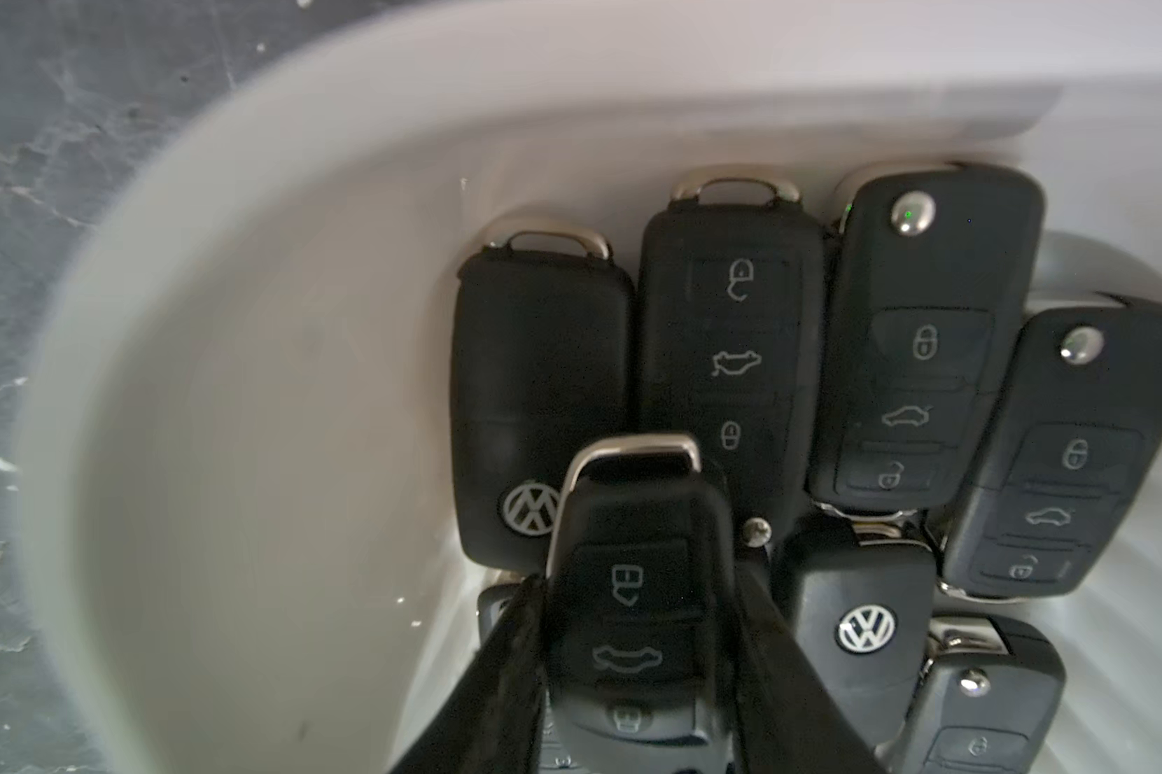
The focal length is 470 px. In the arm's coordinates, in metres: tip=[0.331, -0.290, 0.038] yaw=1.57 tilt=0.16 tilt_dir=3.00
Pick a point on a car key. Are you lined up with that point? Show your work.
Car key: at (640, 621)
Spot straight below the gripper: (637, 604)
Offset right in the picture ≈ 0.000 m
Offset up in the picture ≈ 0.015 m, ignoring height (the point only appears below the landing spot because of the viewpoint)
Picture right, in the arm's axes = (cos(yaw), sin(yaw)) = (cos(1.57), sin(1.57)) = (0.001, 1.000)
Picture up, in the arm's axes = (-sin(yaw), cos(yaw)) = (-1.000, 0.001)
Move = offset right × picture right + offset up × picture up = 0.000 × (0.001, 1.000) + 0.015 × (-1.000, 0.001) = (-0.015, 0.000) m
New position = tip + move = (0.331, -0.290) + (-0.015, 0.000) = (0.316, -0.290) m
Distance to move = √((-0.015)² + 0.000²) = 0.015 m
Lined up (within 0.02 m)? 0.015 < 0.02, so yes
